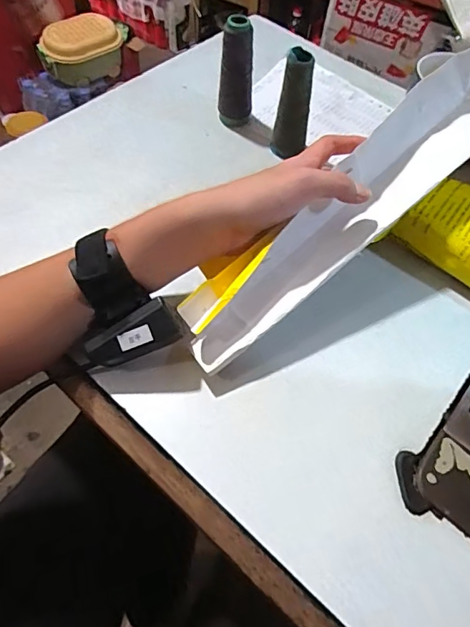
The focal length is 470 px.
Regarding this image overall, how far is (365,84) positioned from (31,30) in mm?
1480

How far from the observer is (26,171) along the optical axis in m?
0.492

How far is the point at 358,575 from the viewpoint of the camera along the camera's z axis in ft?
1.005

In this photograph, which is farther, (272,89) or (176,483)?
(272,89)

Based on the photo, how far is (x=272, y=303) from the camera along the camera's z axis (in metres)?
0.362

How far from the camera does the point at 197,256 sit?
0.353m

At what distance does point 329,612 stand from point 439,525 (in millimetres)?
93

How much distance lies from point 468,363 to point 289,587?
21.6cm

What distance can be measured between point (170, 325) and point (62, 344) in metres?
0.085

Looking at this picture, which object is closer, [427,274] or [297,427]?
[297,427]

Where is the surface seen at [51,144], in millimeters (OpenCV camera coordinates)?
(-201, -187, 515)

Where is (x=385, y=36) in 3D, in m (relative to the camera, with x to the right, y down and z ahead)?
(0.294, -0.540, 0.875)

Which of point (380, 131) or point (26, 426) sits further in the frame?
point (26, 426)

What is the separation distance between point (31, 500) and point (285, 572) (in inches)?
12.52

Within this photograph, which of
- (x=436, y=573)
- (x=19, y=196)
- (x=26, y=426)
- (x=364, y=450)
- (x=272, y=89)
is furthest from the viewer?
(x=26, y=426)

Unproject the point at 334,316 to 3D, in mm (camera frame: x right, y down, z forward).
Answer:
(86, 1, 402)

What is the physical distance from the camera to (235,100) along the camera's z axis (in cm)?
51.8

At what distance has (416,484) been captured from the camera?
334 millimetres

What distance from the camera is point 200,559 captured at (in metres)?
0.920

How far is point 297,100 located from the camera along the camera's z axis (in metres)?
0.461

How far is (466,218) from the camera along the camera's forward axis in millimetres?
406

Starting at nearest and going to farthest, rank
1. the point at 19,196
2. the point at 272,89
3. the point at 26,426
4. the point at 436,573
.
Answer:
the point at 436,573 < the point at 19,196 < the point at 272,89 < the point at 26,426

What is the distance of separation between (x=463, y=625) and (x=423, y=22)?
35.93 inches
